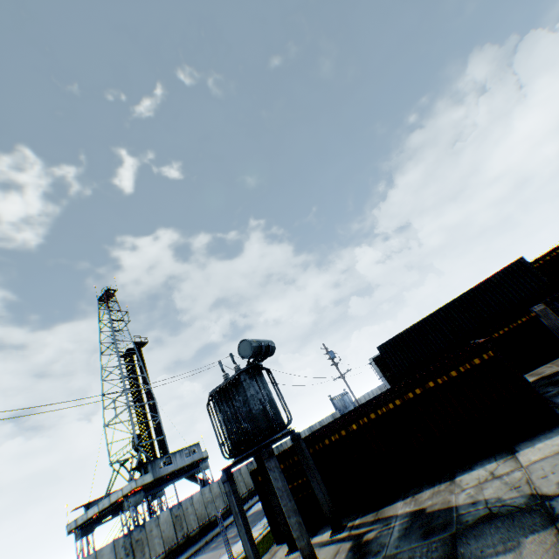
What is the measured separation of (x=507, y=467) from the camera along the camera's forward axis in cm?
795

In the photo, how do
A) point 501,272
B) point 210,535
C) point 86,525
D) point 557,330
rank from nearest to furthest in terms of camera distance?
point 557,330
point 501,272
point 210,535
point 86,525

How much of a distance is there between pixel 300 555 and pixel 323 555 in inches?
61.6

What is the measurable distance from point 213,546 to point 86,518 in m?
19.4

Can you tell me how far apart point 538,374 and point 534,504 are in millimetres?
12913

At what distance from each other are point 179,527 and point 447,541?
2704cm

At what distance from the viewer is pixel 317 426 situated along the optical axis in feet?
168

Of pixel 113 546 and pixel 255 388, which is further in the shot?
pixel 113 546

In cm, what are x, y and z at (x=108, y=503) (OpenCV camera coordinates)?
(-1741, 2284, 2850)

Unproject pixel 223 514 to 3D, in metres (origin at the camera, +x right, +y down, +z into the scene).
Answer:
(-5.64, 23.55, 27.97)

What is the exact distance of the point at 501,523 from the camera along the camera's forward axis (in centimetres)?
594

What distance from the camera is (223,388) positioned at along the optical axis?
38.8 ft

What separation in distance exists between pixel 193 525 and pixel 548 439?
29201 millimetres

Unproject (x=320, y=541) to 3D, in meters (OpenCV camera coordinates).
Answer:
(1.51, 9.53, 10.18)

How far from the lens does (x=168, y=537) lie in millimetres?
23328

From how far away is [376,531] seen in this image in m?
8.58

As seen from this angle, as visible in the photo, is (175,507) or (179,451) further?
(179,451)

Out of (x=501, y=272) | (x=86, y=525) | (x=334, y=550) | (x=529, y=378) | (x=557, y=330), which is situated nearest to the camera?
(x=334, y=550)

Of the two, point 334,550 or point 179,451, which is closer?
point 334,550

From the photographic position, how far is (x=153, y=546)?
22.2 meters

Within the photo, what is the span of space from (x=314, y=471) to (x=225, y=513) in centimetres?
2458

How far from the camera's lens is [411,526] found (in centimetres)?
778

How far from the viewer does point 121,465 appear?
112ft
